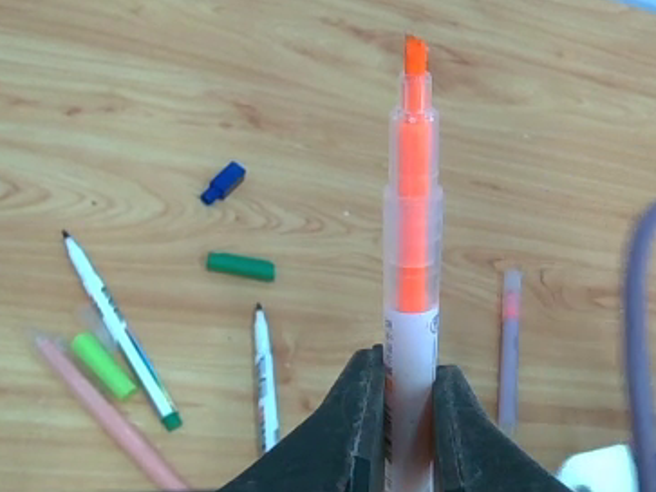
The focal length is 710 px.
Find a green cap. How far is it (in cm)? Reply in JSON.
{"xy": [87, 350], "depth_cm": 38.1}
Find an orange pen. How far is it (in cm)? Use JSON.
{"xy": [412, 196], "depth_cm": 11.4}
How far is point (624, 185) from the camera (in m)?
0.598
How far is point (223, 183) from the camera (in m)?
0.454
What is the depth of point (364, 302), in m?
0.465
